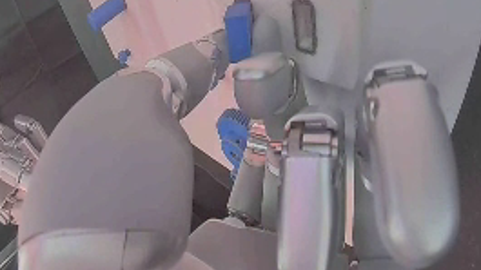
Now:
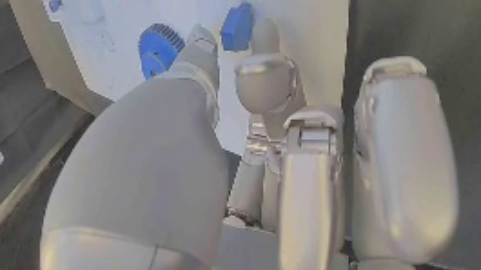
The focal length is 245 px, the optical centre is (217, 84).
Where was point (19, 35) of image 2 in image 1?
[72, 34]
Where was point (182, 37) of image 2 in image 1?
hidden
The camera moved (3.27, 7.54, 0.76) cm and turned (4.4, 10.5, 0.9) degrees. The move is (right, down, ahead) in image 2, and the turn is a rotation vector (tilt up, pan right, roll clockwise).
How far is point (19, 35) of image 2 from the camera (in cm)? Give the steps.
Same point in image 1: (72, 34)
Lens distortion: too large to triangulate
Estimated depth ≈ 89.7 cm
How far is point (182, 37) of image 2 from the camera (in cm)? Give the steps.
Same point in image 1: hidden, so can't triangulate
Estimated depth ≈ 19.5 cm
